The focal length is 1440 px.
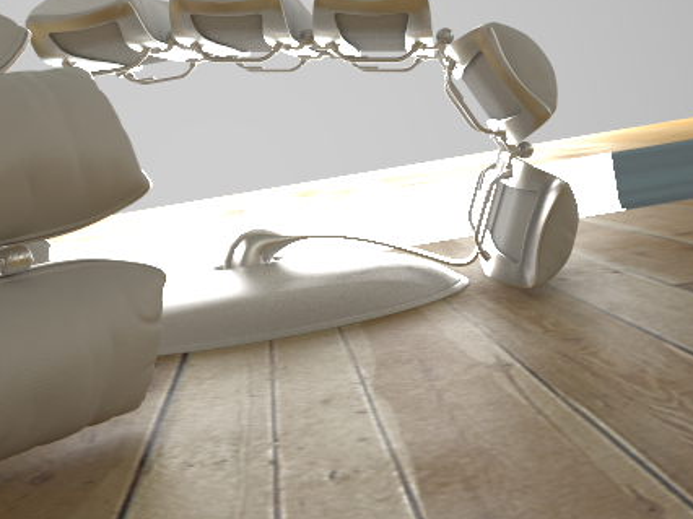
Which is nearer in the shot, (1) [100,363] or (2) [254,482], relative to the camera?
(2) [254,482]

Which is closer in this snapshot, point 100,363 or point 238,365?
point 100,363

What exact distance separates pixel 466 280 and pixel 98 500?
0.95 metres

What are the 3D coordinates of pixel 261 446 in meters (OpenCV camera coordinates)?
(-0.06, 0.13, 1.04)

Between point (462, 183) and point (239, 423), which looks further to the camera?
point (462, 183)

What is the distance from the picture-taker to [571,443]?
2.97 ft

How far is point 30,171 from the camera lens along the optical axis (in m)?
1.04

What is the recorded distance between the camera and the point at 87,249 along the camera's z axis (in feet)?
14.0

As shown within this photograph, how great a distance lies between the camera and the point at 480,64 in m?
1.57

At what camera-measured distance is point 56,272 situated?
1.12 meters

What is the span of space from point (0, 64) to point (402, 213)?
232 cm

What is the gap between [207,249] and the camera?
333 centimetres

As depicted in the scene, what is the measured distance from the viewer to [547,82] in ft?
5.11

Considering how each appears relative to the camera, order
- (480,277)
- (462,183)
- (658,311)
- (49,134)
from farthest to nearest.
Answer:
(462,183)
(480,277)
(658,311)
(49,134)

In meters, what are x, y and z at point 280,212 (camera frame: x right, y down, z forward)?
(-0.21, -0.15, 4.62)

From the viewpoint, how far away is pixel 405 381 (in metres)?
1.21

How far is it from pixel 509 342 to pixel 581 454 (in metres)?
0.45

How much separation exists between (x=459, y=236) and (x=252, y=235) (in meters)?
0.78

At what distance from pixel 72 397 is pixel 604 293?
0.67m

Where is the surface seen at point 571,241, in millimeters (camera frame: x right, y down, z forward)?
(241, -21, 1586)

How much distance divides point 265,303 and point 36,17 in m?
0.41

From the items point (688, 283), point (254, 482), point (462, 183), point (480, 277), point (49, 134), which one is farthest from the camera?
point (462, 183)

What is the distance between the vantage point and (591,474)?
825mm
